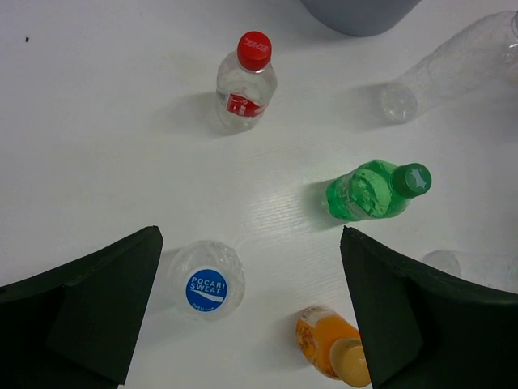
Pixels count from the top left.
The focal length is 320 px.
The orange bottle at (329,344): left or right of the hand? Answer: right
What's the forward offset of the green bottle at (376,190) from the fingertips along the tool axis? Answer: approximately 12.4 centimeters
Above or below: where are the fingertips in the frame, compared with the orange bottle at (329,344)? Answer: above
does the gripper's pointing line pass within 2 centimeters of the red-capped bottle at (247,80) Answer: no
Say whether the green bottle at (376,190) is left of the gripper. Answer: no
